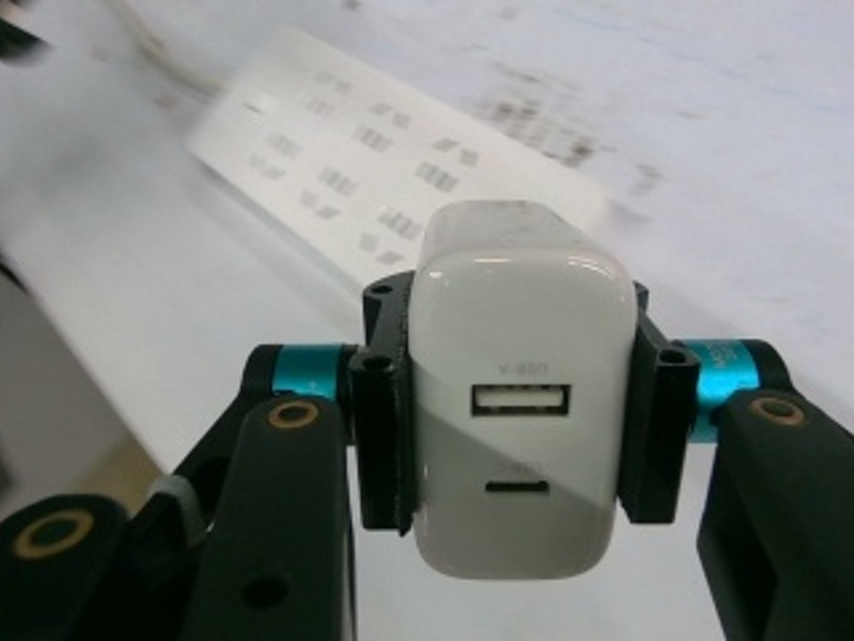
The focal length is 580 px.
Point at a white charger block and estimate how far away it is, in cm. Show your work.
Pixel: (524, 311)
Edges: (417, 389), (623, 389)
Span in the image = 623 - 417 = 206 px
Physical span ~ 3.0 cm
Depth = focal length * physical span / span in the image = 580 * 3.0 / 206 = 8.4 cm
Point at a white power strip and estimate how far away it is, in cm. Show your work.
Pixel: (342, 148)
Edges: (348, 273), (435, 101)
Span in the image = sqrt((435 - 348)**2 + (273 - 101)**2) = 193 px
Physical span ~ 8.7 cm
Depth = focal length * physical span / span in the image = 580 * 8.7 / 193 = 26.1 cm
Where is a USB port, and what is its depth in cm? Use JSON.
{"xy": [495, 399], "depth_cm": 8.5}
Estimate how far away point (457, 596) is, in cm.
21.7
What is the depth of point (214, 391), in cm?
28.6
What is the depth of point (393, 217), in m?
0.247
